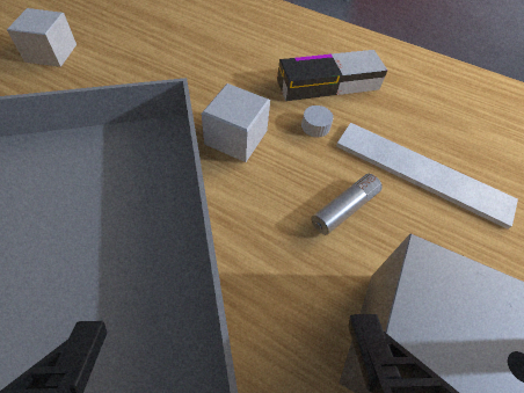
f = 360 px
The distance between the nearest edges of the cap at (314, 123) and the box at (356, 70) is 2 cm.
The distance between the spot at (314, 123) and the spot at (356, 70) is 6 cm.
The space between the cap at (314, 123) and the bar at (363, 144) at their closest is 1 cm.
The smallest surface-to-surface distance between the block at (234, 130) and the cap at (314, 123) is 3 cm.
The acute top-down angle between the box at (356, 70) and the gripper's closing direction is 12 degrees.
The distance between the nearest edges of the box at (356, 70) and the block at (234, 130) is 4 cm.
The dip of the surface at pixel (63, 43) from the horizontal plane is 90 degrees.
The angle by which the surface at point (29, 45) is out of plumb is 0 degrees.
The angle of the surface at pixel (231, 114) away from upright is 90 degrees.
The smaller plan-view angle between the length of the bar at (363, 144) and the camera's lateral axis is 32 degrees.
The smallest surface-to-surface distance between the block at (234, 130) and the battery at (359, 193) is 6 cm.
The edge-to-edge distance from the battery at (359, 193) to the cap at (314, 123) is 4 cm.
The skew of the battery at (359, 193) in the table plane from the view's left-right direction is 40 degrees.
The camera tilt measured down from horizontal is 58 degrees.
